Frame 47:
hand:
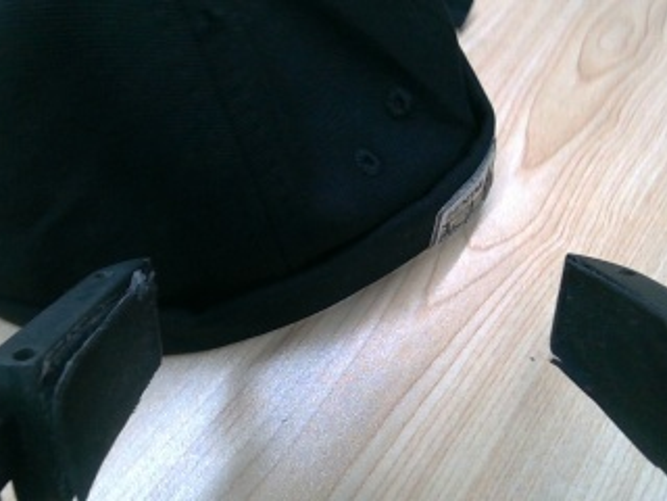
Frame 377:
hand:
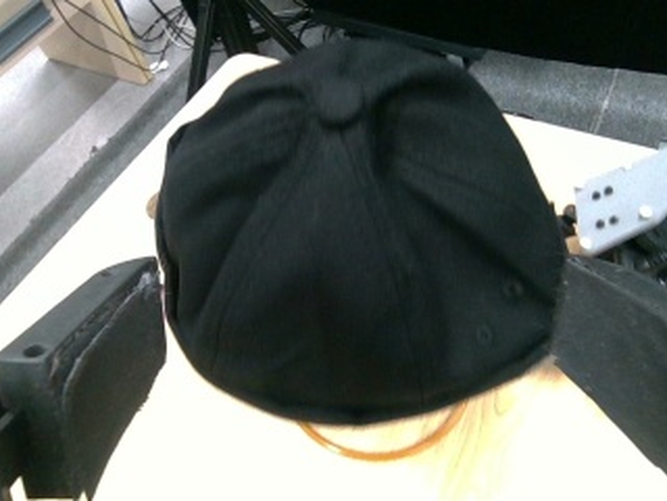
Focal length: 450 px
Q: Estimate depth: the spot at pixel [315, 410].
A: about 7.1 in
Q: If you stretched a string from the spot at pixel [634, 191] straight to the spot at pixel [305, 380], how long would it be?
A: about 8.5 in
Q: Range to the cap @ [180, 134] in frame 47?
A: about 4.2 in
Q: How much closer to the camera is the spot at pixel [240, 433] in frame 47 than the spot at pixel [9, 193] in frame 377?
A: 49.1 in
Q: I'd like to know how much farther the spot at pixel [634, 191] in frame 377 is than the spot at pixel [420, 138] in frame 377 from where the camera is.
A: about 3.9 in
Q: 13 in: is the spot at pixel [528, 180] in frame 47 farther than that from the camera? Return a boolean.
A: false
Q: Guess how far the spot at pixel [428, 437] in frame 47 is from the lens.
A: about 5.4 in
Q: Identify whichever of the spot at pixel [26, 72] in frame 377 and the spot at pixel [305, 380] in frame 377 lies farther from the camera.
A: the spot at pixel [26, 72] in frame 377
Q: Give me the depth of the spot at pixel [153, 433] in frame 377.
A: about 14.2 in
